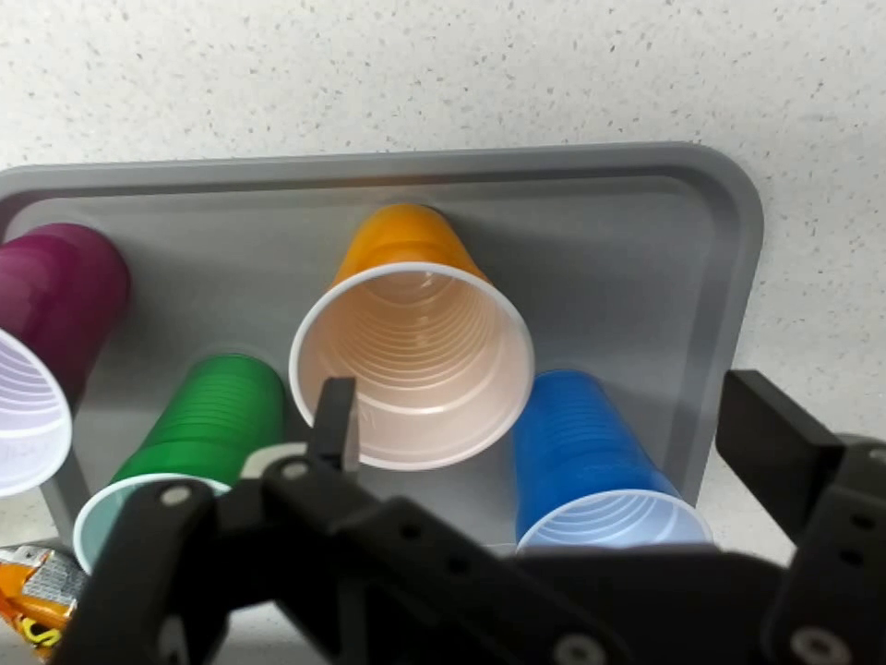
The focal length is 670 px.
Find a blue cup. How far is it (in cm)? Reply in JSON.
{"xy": [596, 495], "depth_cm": 29.1}
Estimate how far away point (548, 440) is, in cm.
34.4
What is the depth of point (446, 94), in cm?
32.1
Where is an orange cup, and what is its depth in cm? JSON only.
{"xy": [412, 326], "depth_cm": 35.4}
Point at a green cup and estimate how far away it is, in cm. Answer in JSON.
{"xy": [219, 421], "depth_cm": 32.3}
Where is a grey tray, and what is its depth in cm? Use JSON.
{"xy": [609, 232], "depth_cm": 35.8}
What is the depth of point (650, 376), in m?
0.41
